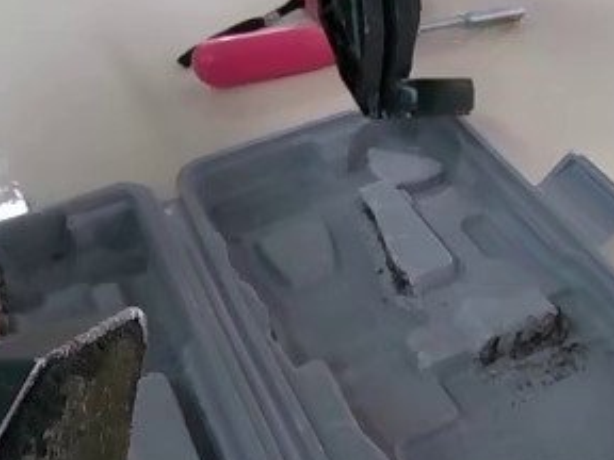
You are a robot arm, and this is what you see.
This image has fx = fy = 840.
Would pixel (450, 160) be farther from the viewpoint than pixel (384, 409)?
=> yep
Would pixel (94, 158) be farther from the viewpoint than pixel (224, 448)?
=> yep
Would pixel (536, 290) be farther from the viewpoint than pixel (303, 145)?
=> nope
Estimate depth: pixel (346, 412). Reply in plain English.
=> The estimated depth of pixel (346, 412) from the camera is 243 mm.
Can you measure pixel (346, 412) to pixel (303, 145)? Reply in plain English.
=> The Euclidean distance from pixel (346, 412) to pixel (303, 145) measures 129 mm.
What distance is there between pixel (224, 448) and pixel (536, 290)? Reply in plain English.
=> Taking depth into account, pixel (224, 448) and pixel (536, 290) are 111 mm apart.
how far between pixel (94, 158) and pixel (450, 160)
Reply in plain English.
=> The distance of pixel (94, 158) from pixel (450, 160) is about 158 mm.
